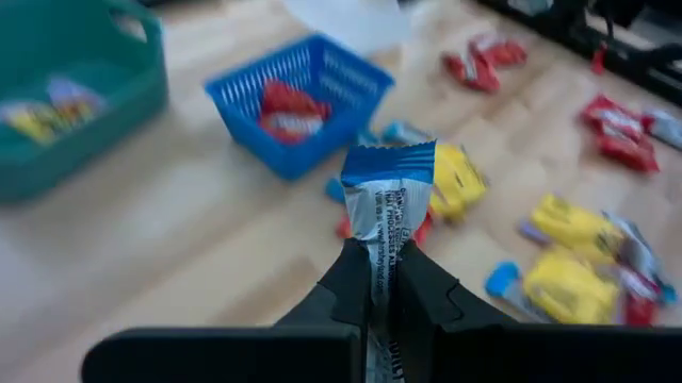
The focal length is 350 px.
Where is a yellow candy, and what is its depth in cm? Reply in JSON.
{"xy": [573, 294], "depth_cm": 25.7}
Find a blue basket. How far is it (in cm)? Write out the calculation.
Pixel: (313, 64)
Edge pixels: (279, 50), (335, 149)
Span in pixels = √((335 - 279)² + (149 - 50)²) = 114 px
Physical span ≈ 11.8 cm
Depth = focal length · physical span / span in pixels = 350 · 11.8 / 114 = 36.2 cm
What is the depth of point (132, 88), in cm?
29.6
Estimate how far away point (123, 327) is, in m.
0.230
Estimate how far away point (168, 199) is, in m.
0.294
